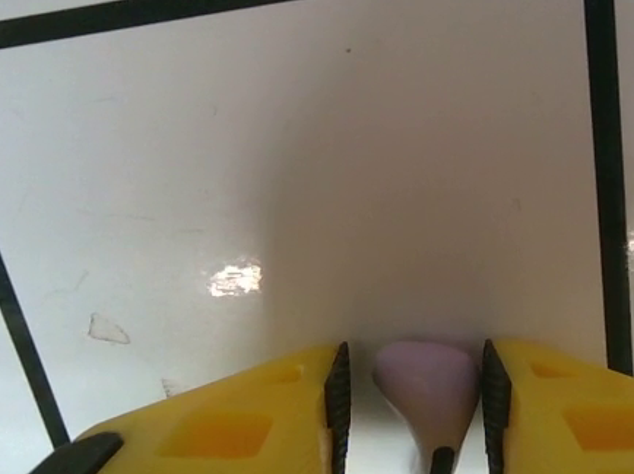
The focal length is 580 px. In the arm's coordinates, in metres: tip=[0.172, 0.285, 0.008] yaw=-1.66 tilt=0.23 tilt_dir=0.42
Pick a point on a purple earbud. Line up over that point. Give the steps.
Purple earbud: pixel (428, 384)
Where the gripper would land: (415, 373)
Offset right in the picture ≈ 0.002 m
Offset up in the picture ≈ 0.001 m
Picture right, in the arm's axes = (cos(yaw), sin(yaw)) = (cos(-1.66), sin(-1.66)) = (-0.089, -0.996)
Picture up, in the arm's axes = (-sin(yaw), cos(yaw)) = (0.996, -0.089)
Move = offset right × picture right + offset up × picture up = 0.002 × (-0.089, -0.996) + 0.001 × (0.996, -0.089) = (0.001, -0.002) m
New position = tip + move = (0.172, 0.285) + (0.001, -0.002) = (0.173, 0.283) m
Length of the move = √(0.001² + (-0.002)²) = 0.002 m
Already lined up (within 0.02 m)? 0.002 < 0.02, so yes
